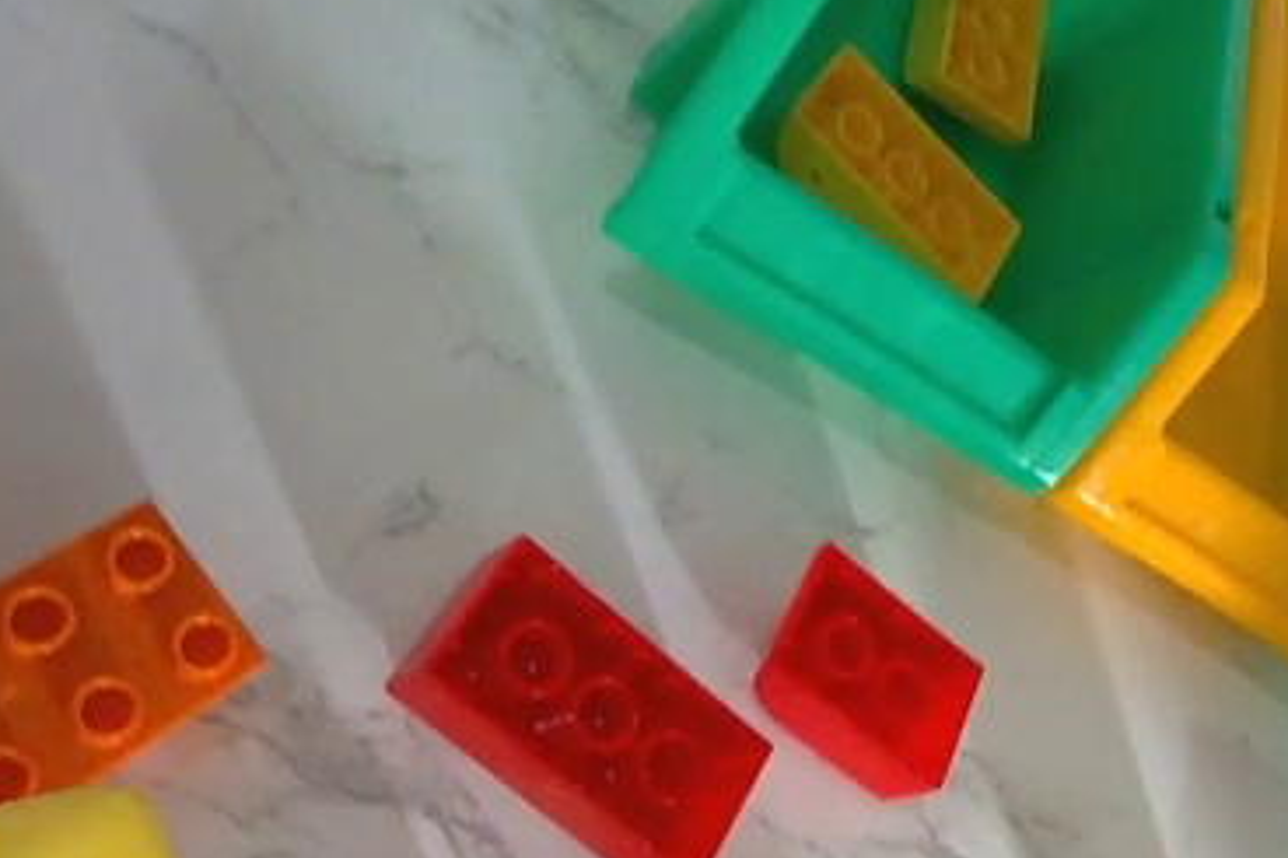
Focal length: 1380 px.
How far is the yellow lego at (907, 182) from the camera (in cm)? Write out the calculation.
Actual size: about 6.3 cm
Edges: (803, 95), (1002, 261)
Apparent size = sqrt((1002 - 803)^2 + (261 - 95)^2) = 259 px
Distance from the camera = focal length * actual size / apparent size = 1380 * 6.3 / 259 = 33.6 cm
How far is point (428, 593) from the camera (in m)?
0.25
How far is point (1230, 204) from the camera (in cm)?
31.1
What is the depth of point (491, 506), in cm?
26.5
